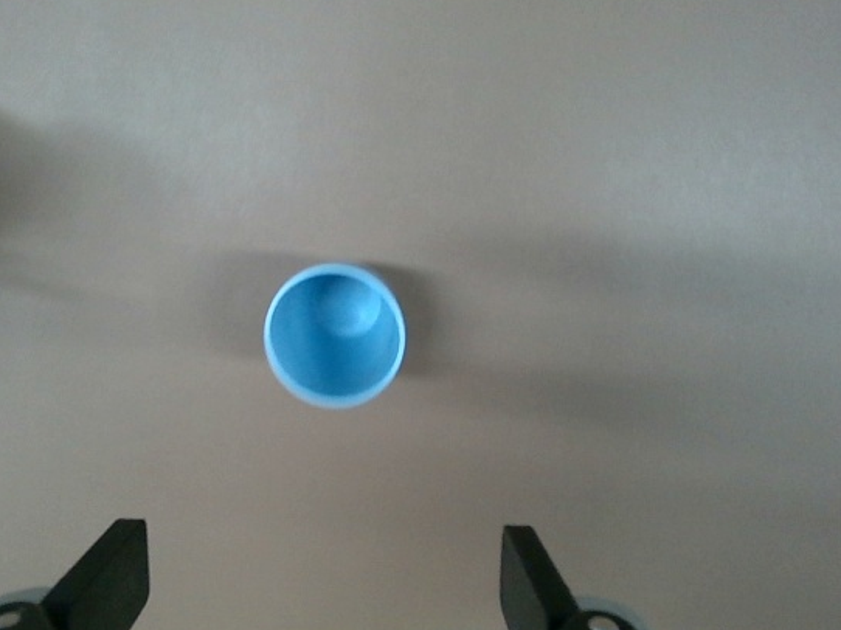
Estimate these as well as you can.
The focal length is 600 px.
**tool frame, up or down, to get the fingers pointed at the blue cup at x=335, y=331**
up

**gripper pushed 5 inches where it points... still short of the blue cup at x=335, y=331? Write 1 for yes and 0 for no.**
1

